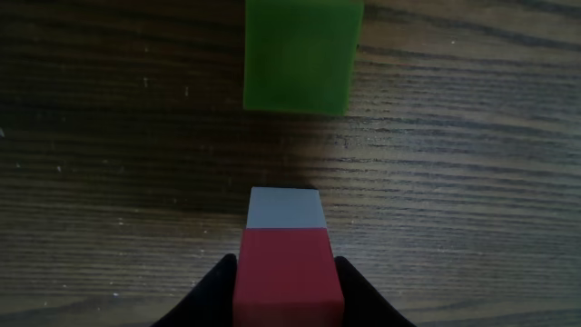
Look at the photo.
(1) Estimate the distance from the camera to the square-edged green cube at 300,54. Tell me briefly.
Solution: Estimated at 6.7 cm.
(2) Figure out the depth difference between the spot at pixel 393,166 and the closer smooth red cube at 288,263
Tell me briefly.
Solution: Roughly 3.6 cm.
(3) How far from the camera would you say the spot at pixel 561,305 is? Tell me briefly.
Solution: I'd estimate 14.9 cm.
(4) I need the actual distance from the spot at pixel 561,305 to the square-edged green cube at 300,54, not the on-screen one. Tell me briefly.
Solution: They're about 18.6 cm apart.
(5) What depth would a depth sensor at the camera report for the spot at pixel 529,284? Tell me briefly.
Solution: 14.1 cm from the camera.
